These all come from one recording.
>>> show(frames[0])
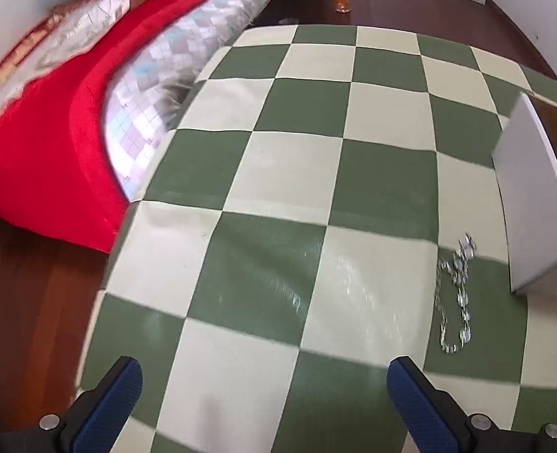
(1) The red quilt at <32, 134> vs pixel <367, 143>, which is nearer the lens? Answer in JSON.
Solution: {"answer": "pixel <367, 143>"}
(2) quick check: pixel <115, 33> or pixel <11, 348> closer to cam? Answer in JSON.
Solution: {"answer": "pixel <115, 33>"}
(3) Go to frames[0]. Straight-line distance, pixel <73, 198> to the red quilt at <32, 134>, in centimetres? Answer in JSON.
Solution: {"answer_cm": 12.0}
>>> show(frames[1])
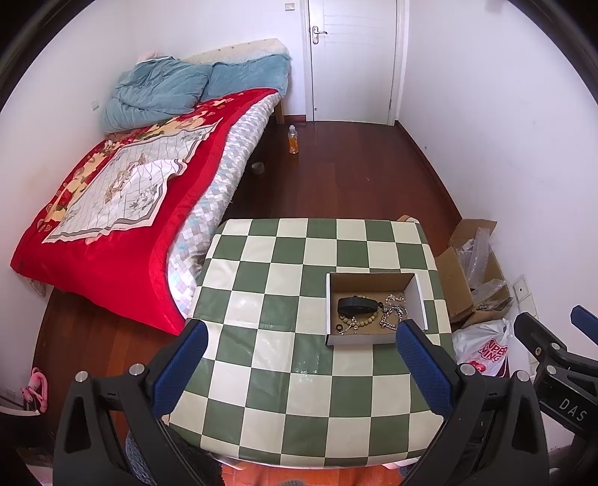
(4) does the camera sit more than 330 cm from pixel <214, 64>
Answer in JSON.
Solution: {"answer": false}
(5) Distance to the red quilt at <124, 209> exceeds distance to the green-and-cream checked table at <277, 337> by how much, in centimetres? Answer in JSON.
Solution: {"answer_cm": 18.7}
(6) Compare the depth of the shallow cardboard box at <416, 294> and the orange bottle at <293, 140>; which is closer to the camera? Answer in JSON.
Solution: {"answer": "shallow cardboard box"}
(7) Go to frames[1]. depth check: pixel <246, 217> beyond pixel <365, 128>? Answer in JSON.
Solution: {"answer": false}
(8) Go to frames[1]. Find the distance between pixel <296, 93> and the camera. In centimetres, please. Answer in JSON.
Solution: {"answer_cm": 188.4}
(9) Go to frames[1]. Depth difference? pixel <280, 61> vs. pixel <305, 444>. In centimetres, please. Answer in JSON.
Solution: {"answer_cm": 116.8}
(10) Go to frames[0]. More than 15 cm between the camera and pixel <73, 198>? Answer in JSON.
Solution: {"answer": true}
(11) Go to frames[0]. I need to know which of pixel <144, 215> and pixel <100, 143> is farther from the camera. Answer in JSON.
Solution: {"answer": "pixel <100, 143>"}
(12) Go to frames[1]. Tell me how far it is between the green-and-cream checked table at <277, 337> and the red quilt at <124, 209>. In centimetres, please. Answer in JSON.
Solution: {"answer_cm": 68.0}
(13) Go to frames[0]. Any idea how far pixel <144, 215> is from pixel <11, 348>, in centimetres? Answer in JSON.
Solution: {"answer_cm": 102.9}
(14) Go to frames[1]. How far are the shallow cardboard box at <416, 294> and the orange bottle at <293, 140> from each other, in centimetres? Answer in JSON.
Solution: {"answer_cm": 156.9}
